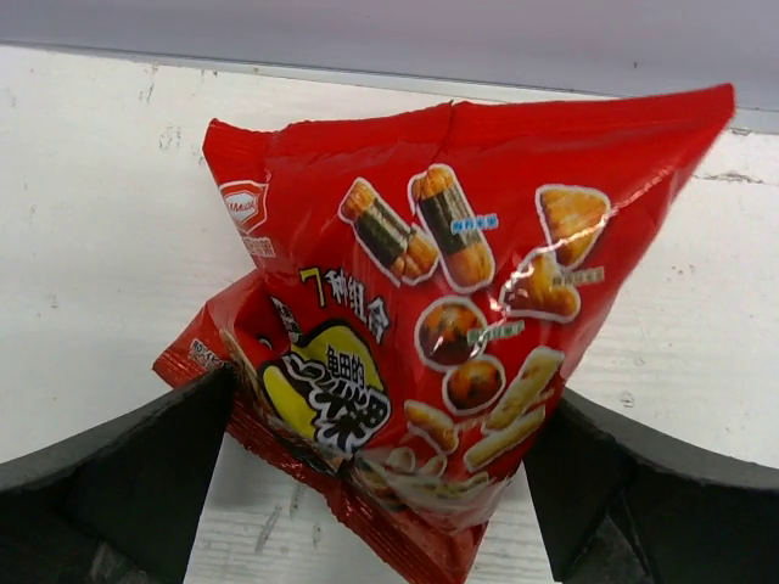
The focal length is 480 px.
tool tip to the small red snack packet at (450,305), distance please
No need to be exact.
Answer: Around 3 inches.
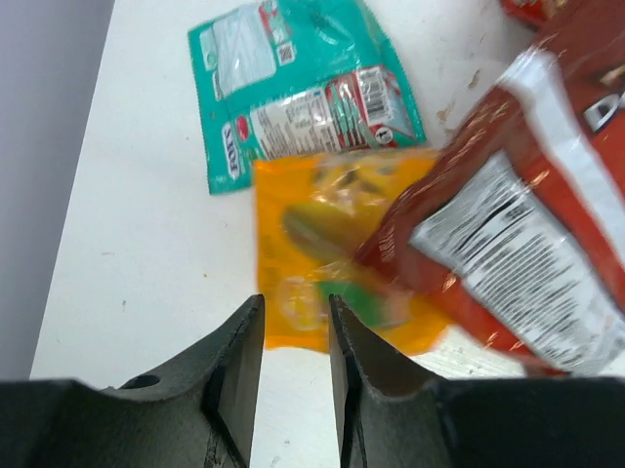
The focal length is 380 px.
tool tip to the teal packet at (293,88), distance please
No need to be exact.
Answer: Around 7 inches.
